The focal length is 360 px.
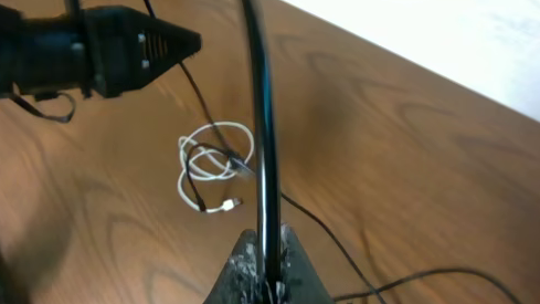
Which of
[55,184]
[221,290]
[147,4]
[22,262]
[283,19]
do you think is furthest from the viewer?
[147,4]

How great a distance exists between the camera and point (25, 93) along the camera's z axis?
253mm

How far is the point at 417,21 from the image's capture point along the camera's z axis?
0.59 meters

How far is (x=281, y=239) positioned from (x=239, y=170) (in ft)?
1.65

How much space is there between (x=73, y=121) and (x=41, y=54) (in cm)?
50.0

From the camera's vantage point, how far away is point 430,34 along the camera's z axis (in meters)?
0.59

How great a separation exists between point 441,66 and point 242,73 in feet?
1.19

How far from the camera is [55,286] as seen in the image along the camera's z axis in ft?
1.72

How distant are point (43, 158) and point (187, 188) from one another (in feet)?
0.98

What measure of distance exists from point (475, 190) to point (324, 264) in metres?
0.24

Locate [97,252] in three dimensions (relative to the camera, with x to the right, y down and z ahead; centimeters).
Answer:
(-26.3, 15.3, 54.4)

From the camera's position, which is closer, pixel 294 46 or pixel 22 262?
pixel 22 262

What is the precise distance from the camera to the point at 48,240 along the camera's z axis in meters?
0.56

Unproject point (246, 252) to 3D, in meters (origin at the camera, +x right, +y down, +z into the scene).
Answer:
(-0.005, 0.023, 0.083)

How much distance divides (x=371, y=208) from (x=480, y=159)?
185mm

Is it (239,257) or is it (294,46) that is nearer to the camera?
(239,257)

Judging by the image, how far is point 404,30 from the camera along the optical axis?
0.62 metres

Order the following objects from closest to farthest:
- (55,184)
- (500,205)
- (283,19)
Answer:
(500,205) < (55,184) < (283,19)

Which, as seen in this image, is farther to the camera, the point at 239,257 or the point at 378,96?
the point at 378,96

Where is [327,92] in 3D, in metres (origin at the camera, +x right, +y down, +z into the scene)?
(0.104, -0.109, 0.651)

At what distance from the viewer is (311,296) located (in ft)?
0.21

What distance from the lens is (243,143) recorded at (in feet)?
2.02

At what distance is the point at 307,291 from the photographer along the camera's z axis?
6.6 cm
